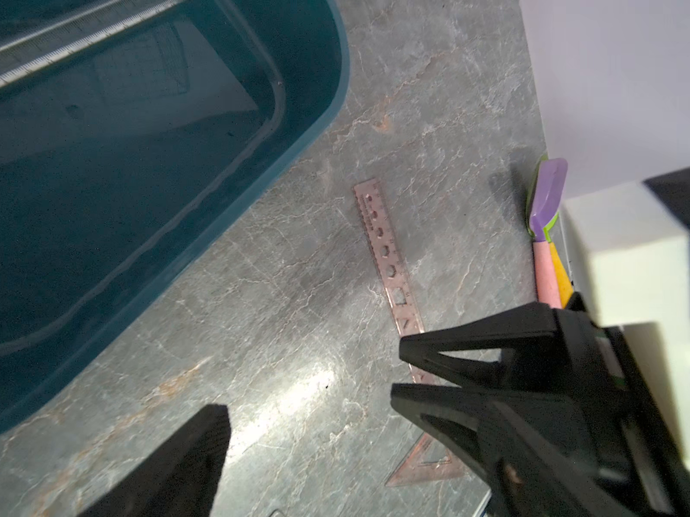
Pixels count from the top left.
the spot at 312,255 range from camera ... 21.9 centimeters
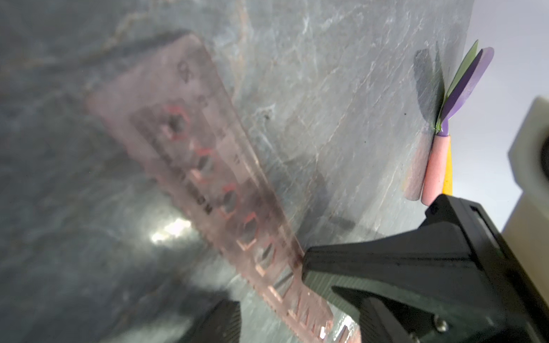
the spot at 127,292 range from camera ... 6.7 centimeters
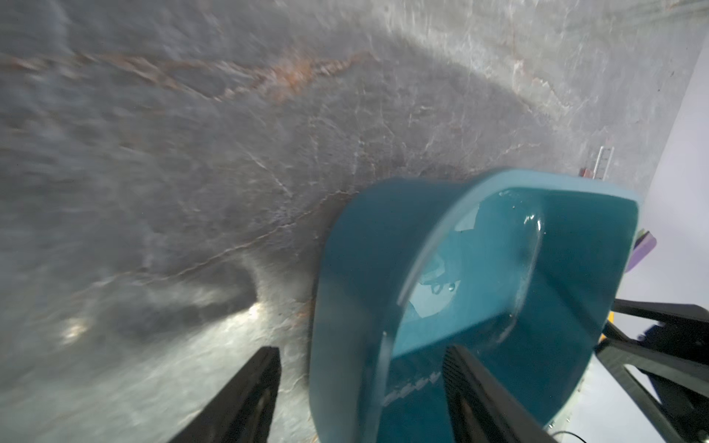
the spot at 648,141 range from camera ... 38.8 centimeters
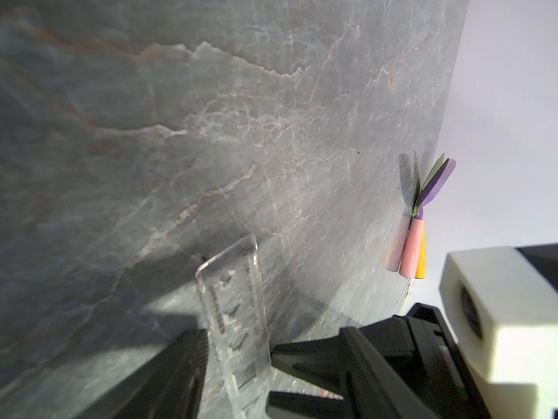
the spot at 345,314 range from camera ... 24.8 centimeters
